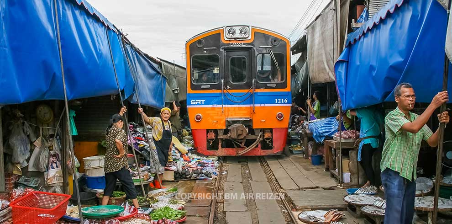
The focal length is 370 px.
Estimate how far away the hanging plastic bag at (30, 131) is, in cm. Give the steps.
Opposite edges: (23, 121), (35, 140)
Real size: about 30.8 cm
Size in the image = sqrt((35 - 23)^2 + (140 - 121)^2) = 22 px
Distance from the camera = focal length * real size / size in the image = 370 * 30.8 / 22 = 518.0 cm
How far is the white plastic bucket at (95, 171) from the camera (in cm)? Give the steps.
Opposite edges: (84, 172), (104, 171)
Real size: about 32.2 cm
Size in the image = sqrt((104 - 84)^2 + (172 - 171)^2) = 20 px
Distance from the camera = focal length * real size / size in the image = 370 * 32.2 / 20 = 595.7 cm
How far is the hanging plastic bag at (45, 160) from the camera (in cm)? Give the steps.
Opposite edges: (45, 147), (42, 171)
Real size: about 34.5 cm
Size in the image = sqrt((45 - 42)^2 + (171 - 147)^2) = 24 px
Distance from the camera = focal length * real size / size in the image = 370 * 34.5 / 24 = 531.9 cm
